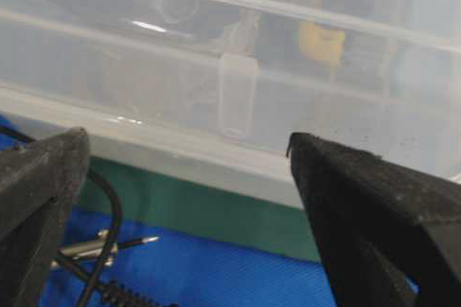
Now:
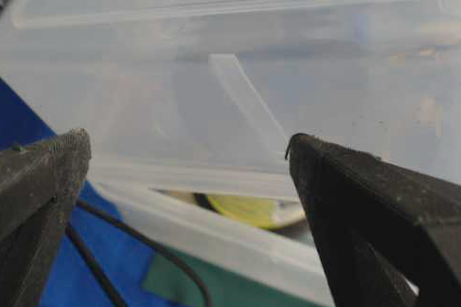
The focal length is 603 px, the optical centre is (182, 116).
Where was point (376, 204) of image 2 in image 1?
on the gripper
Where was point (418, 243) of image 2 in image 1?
on the gripper
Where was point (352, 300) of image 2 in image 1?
on the gripper
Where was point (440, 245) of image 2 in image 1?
on the gripper
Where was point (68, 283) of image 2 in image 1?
out of view
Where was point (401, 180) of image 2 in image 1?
on the gripper
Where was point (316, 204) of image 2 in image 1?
on the gripper
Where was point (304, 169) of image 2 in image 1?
on the gripper
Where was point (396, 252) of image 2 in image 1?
on the gripper
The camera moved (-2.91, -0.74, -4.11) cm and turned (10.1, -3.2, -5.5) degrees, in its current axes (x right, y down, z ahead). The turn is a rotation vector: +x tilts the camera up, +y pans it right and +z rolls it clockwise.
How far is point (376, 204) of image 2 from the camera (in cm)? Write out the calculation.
In image 1: it moves with the camera, so can't triangulate
Estimated depth: about 10.5 cm
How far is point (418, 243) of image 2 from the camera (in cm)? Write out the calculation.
In image 1: it moves with the camera, so can't triangulate
Estimated depth: about 9.0 cm
